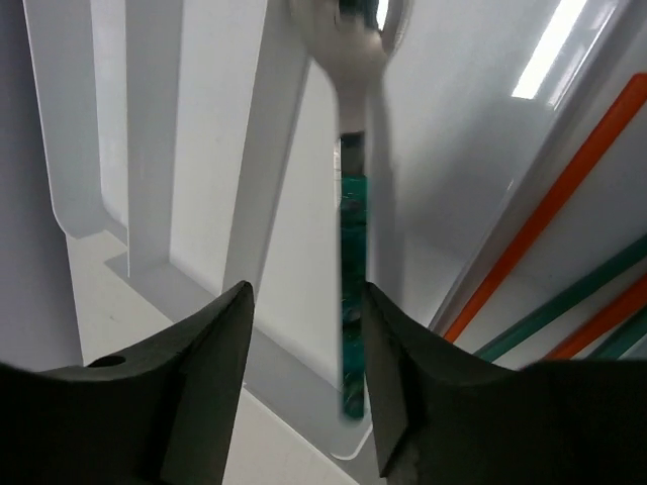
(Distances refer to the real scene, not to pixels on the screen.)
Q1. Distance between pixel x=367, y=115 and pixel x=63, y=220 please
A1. 9.4 inches

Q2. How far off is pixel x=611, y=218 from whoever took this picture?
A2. 5.2 inches

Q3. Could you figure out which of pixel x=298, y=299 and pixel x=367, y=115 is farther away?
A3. pixel x=298, y=299

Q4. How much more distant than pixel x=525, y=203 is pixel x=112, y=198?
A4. 6.0 inches

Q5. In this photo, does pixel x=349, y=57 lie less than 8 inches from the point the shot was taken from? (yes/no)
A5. yes

